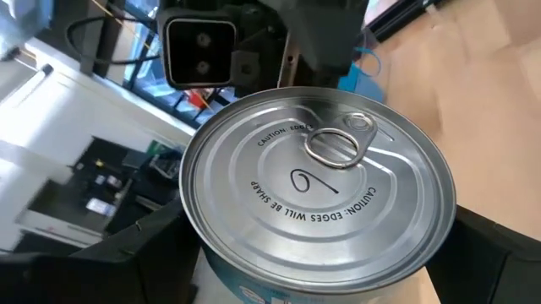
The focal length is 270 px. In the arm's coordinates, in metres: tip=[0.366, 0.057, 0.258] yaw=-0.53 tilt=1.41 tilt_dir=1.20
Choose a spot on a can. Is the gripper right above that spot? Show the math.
Can: at (317, 190)
Spot straight below the gripper: (298, 202)
Error right in the picture ≈ 0.018 m
Error up in the picture ≈ -0.019 m (as if seen from straight overhead; perspective puts the point's pixel above the landing spot)
Picture right, in the arm's axes = (cos(yaw), sin(yaw)) = (cos(-0.53), sin(-0.53)) = (0.863, -0.506)
Picture up, in the arm's axes = (-sin(yaw), cos(yaw)) = (0.506, 0.863)
Move = error right × picture right + error up × picture up = 0.018 × (0.863, -0.506) + (-0.019) × (0.506, 0.863) = (0.006, -0.026) m
Target = tip + move = (0.366, 0.057) + (0.006, -0.026) = (0.372, 0.031) m
Length of the move = √(0.006² + (-0.026)²) = 0.027 m
Lined up (within 0.02 m)? 0.027 ≥ 0.02, so no
